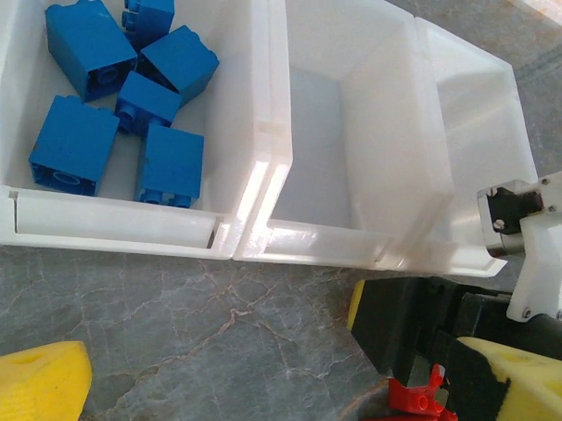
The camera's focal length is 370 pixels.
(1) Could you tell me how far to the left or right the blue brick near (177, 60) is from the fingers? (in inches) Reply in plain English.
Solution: The off-center distance of the blue brick near (177, 60) from the gripper centerline is 2.1 in left.
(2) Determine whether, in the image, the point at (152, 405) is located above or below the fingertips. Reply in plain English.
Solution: The point at (152, 405) appears below the fingertips in the image.
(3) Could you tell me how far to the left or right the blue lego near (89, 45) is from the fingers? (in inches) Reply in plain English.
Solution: The off-center distance of the blue lego near (89, 45) from the gripper centerline is 3.8 in left.
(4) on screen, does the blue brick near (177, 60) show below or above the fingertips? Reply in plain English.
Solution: The blue brick near (177, 60) appears above the fingertips in the picture.
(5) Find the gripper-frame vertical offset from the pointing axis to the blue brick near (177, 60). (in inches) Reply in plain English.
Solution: In the gripper's own frame, the vertical correction needed to align with the blue brick near (177, 60) is 2.6 in up.
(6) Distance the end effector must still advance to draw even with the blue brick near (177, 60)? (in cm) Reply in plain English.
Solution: The approach depth from the fingertips to the blue brick near (177, 60) is about 16.8 cm.
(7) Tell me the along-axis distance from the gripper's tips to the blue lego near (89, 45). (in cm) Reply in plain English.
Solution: Counting only the direction the gripper points, the blue lego near (89, 45) is ahead of the jaw tips by 14.6 cm.
